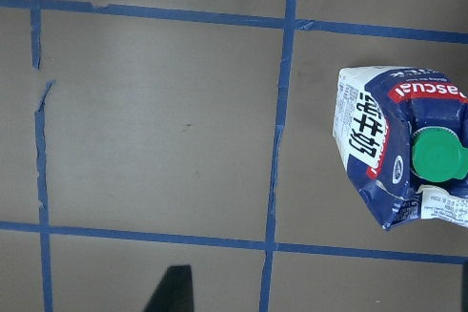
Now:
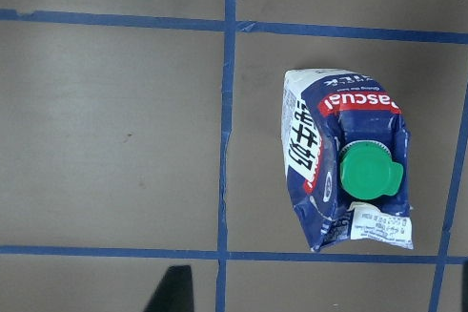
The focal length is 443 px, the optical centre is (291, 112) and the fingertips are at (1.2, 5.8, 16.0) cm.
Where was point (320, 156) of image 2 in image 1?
[386, 144]
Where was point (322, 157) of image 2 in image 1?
[389, 144]
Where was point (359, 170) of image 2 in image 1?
[430, 153]
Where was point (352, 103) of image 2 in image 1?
[422, 92]
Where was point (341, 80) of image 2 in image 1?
[407, 72]
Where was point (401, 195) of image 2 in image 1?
out of view
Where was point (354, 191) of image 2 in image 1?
[424, 173]
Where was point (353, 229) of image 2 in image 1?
[423, 209]
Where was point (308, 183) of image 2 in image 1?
[372, 169]
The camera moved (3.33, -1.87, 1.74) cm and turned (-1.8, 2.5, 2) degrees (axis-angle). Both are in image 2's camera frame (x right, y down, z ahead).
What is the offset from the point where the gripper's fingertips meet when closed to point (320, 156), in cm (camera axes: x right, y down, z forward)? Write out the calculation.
Match in image 1: (386, 144)
Lens distortion: small
Corrected for the turn = (386, 144) rotated by (1.8, -2.5, -2) degrees = (367, 127)
Disparity in x = 367 - 320 = 47 px
Pixels from centre = 367 - 291 = 76 px
Depth = (focal length * move right - pixels from centre * move ahead) / disparity = (443 * 3.33 - 76 * 1.74) / 47 = (1475.19 - 132.24) / 47 = 1342.95 / 47 = 28.6 cm
Right of the camera = (x - centre x) * depth / focal length = (320 - 291) * 28.6 / 443 = 1.9 cm
Down from the camera = (y - centre y) * depth / focal length = (156 - 112) * 28.6 / 443 = 2.8 cm
From the fingertips = (right, down, depth) - fingertips = (1.9, 2.8, 28.6) - (1.2, 5.8, 16.0) = (0.7, -3.0, 12.6) cm
Between the fingers? no
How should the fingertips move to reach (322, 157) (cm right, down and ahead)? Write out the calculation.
Match in image 1: (389, 144)
Lens distortion: small
Corrected for the turn = (389, 144) rotated by (1.8, -2.5, -2) degrees = (370, 127)
Disparity in x = 370 - 322 = 48 px
Pixels from centre = 370 - 291 = 79 px
Depth = (focal length * move right - pixels from centre * move ahead) / disparity = (443 * 3.33 - 79 * 1.74) / 48 = (1475.19 - 137.46) / 48 = 1337.73 / 48 = 27.9 cm
Right of the camera = (x - centre x) * depth / focal length = (322 - 291) * 27.9 / 443 = 2.0 cm
Down from the camera = (y - centre y) * depth / focal length = (157 - 112) * 27.9 / 443 = 2.8 cm
From the fingertips = (right, down, depth) - fingertips = (2.0, 2.8, 27.9) - (1.2, 5.8, 16.0) = (0.8, -3.0, 11.9) cm
Between the fingers? no
